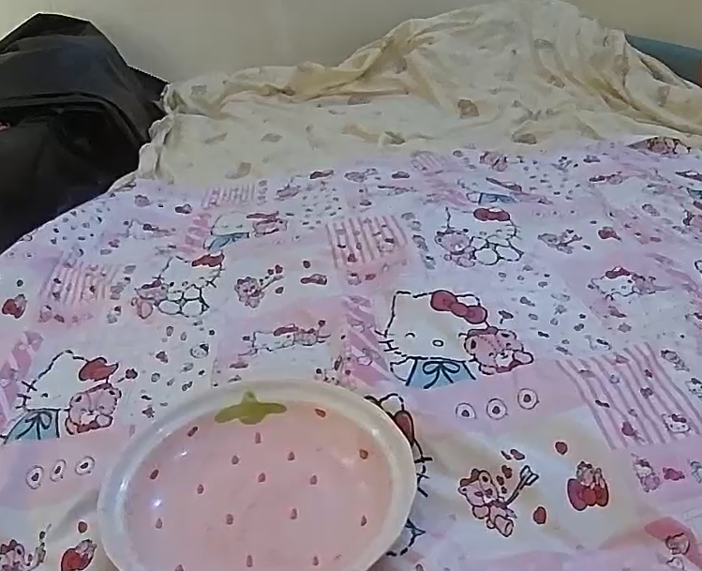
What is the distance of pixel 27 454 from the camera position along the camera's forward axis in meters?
0.378

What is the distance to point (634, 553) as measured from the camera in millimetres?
266

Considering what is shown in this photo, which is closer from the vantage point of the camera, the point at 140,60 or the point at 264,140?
the point at 264,140

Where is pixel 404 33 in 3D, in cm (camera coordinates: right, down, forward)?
(13.5, -67.3, 142.2)

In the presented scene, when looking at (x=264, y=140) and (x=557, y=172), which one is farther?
(x=264, y=140)

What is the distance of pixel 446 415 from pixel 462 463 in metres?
0.040

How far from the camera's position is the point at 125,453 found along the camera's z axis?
36.0cm

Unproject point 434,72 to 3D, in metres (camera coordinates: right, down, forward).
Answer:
(0.199, -0.534, 1.358)

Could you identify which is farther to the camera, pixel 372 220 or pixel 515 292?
pixel 372 220

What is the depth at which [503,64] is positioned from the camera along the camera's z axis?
1385 millimetres

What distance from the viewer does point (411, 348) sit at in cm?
45.4

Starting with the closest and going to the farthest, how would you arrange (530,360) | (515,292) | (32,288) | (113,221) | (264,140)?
1. (530,360)
2. (515,292)
3. (32,288)
4. (113,221)
5. (264,140)

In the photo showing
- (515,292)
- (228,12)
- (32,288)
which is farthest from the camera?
(228,12)

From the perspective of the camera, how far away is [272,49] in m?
1.571

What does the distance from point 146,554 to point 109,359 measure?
24.1 cm

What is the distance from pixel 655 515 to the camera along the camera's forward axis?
10.91 inches

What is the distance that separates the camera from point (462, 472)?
0.341m

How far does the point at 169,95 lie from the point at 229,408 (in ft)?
4.392

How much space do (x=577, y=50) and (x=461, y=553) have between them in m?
1.377

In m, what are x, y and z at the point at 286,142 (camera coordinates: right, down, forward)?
(-0.128, -0.293, 1.151)

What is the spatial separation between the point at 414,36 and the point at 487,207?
924 mm

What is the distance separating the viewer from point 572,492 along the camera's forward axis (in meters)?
0.311

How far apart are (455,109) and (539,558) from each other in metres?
1.129
